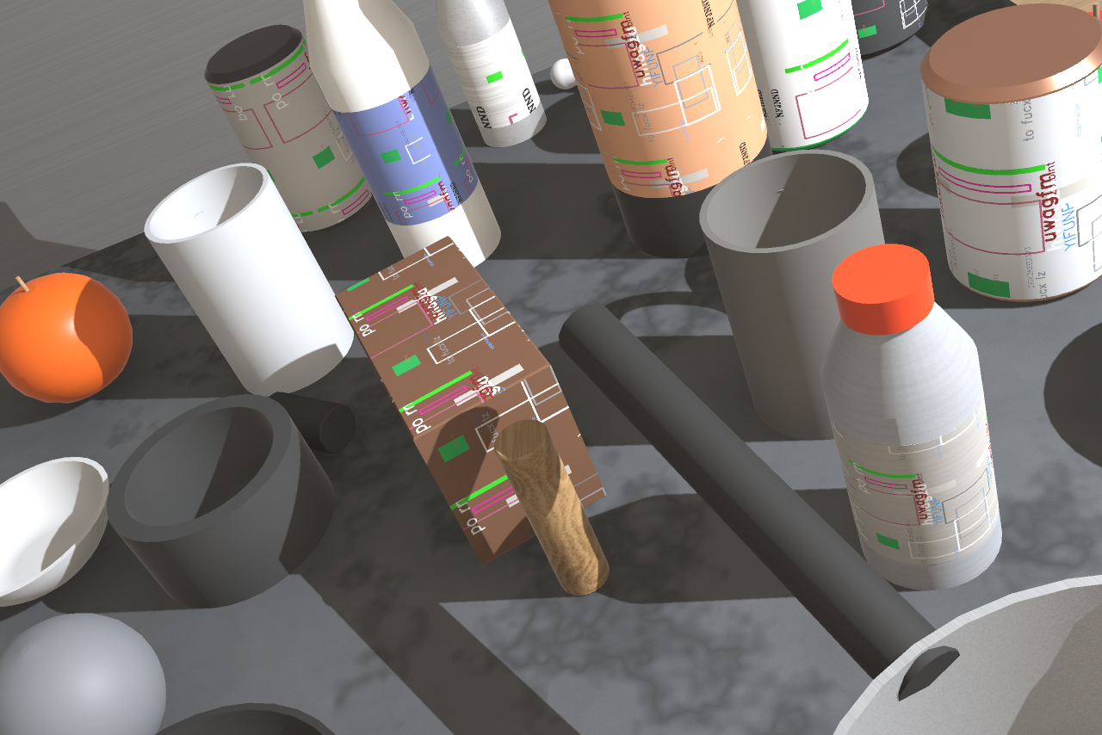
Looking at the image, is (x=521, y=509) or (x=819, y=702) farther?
(x=521, y=509)

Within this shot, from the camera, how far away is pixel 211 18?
0.997 metres

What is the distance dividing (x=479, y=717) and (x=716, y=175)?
0.298 metres

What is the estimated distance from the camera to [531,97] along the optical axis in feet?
2.606

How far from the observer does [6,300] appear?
27.77 inches

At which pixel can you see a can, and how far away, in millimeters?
(1018, 149), 481 millimeters

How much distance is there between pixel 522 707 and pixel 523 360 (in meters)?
0.136

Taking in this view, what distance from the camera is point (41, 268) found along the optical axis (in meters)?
1.095

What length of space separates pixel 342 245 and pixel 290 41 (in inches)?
5.11

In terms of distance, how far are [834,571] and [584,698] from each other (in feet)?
0.497

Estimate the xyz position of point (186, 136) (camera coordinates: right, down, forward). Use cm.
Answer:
(-31.9, -20.2, 105.1)

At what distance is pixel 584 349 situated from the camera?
414 mm

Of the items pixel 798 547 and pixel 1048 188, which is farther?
pixel 1048 188

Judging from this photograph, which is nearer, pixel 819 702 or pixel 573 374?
pixel 819 702

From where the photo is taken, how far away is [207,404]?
59.7 centimetres

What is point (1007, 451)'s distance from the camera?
476 mm

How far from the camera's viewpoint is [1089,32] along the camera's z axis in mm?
479

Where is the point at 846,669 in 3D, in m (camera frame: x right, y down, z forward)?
(0.105, 0.107, 0.426)
